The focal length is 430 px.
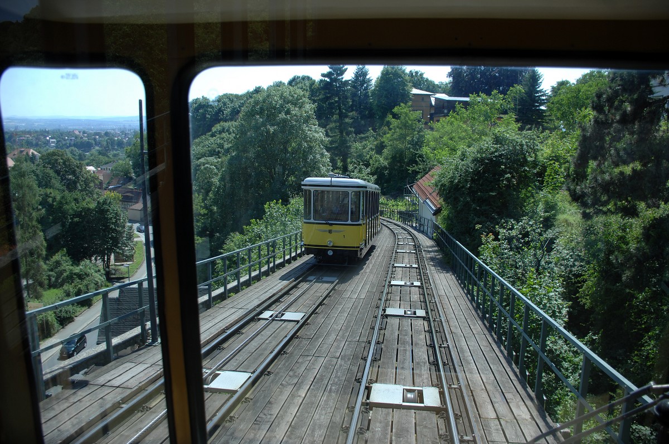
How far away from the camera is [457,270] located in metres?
12.9

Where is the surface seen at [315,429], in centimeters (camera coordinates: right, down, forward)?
(-17, 185, 386)

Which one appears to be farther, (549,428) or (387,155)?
(387,155)

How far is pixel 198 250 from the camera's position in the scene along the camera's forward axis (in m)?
2.49

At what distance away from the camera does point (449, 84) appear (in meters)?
3.80

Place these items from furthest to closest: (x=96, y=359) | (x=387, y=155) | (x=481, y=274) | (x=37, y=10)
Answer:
(x=387, y=155)
(x=481, y=274)
(x=96, y=359)
(x=37, y=10)

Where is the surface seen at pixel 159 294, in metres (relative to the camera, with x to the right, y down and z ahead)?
(-0.95, 0.40, 2.36)

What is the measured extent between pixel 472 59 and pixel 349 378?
402cm

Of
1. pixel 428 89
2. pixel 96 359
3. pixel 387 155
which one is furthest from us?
pixel 387 155

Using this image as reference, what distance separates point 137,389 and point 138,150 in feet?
5.64

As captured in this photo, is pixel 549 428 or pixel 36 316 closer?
pixel 36 316

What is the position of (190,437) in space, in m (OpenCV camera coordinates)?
(-0.80, 1.20, 2.42)

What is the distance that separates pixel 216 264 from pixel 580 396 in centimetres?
485

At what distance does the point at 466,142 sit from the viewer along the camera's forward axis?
19.6 metres

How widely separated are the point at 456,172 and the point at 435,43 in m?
15.7

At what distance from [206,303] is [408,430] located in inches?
104

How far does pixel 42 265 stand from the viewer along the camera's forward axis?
2123 mm

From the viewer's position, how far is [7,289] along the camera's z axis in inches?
81.3

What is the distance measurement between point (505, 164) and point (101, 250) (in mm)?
16028

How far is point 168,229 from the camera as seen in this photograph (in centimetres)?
230

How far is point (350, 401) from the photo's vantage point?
4.49 m

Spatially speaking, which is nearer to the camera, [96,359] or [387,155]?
[96,359]

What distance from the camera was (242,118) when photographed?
5035 mm
